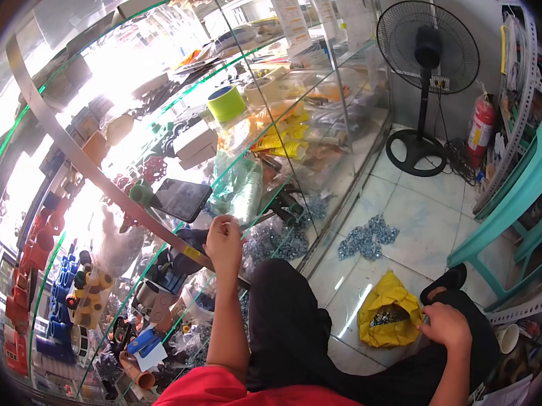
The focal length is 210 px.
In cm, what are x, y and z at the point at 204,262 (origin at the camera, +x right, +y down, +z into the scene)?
(-14.0, 12.5, 41.2)

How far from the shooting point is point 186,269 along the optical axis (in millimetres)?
443

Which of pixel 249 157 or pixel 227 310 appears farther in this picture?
pixel 249 157

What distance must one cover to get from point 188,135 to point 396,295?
2.446ft

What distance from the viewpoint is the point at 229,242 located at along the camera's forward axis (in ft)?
1.26

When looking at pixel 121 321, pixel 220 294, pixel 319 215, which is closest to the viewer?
pixel 220 294

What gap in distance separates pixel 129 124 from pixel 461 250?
1.11 meters

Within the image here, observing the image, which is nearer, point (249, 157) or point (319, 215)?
point (249, 157)

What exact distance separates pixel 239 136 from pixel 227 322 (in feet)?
1.76

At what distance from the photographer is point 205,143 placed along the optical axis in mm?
423

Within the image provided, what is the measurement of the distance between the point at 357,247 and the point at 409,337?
0.46 m

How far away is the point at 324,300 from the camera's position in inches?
30.26

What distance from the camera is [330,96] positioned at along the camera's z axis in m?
0.75

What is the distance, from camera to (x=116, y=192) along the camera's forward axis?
23.8cm

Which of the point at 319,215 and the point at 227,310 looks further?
the point at 319,215

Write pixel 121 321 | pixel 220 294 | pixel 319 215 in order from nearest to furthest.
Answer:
pixel 220 294 < pixel 121 321 < pixel 319 215

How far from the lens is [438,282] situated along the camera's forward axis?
0.56m

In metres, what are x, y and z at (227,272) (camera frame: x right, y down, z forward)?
(-0.080, 0.127, 0.363)

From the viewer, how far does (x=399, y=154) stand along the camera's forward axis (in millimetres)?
1043

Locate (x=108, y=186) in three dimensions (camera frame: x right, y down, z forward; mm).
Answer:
(-230, -24, 227)

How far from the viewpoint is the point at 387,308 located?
25.66 inches

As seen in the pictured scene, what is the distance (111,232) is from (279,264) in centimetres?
41.6

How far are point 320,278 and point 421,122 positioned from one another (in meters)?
0.96
